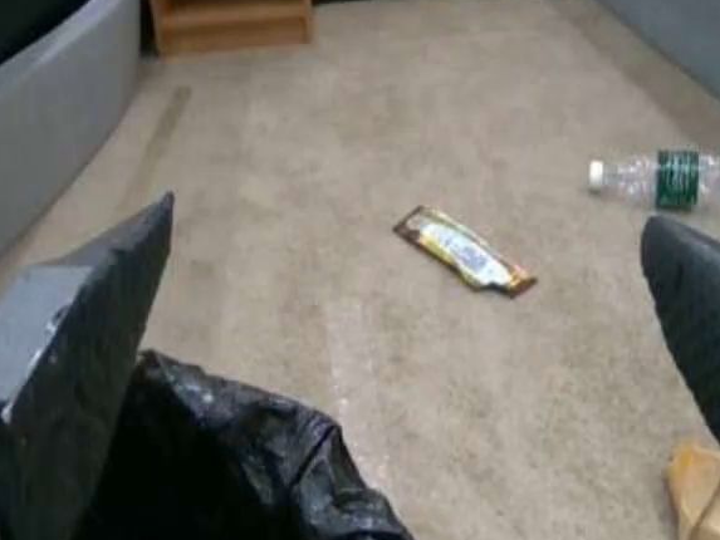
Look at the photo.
Query: From the camera, how far is the surface at (625, 372)?
Result: ~670 mm
Query: Tell me how far into the scene the surface at (594, 137) sits, measured from the camera.
Result: ~1079 mm
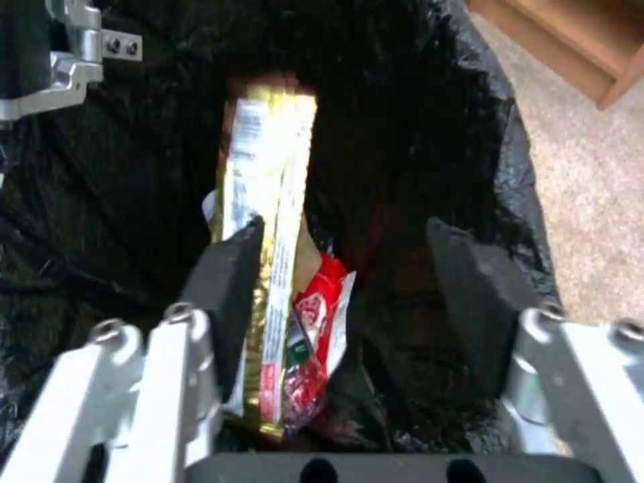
Query: From the camera, how far is the surface at (284, 151)?
Result: ~234 mm
Query: Tell me how far into the scene the surface at (516, 204) sits, measured from the camera.
Result: ~170 mm
